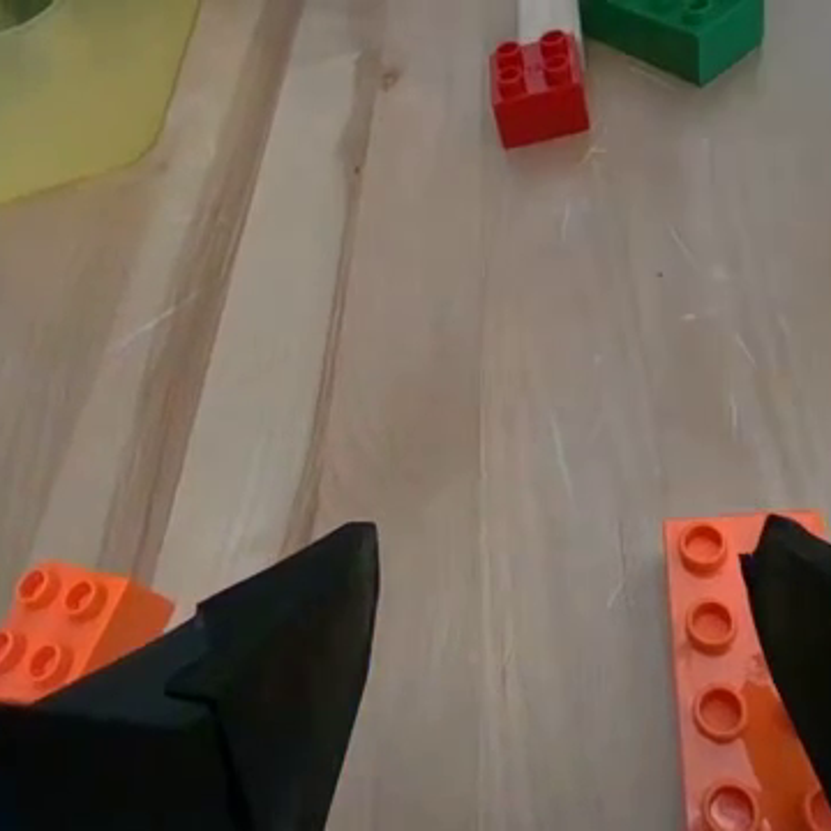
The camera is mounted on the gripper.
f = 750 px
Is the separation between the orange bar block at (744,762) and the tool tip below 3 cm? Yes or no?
no
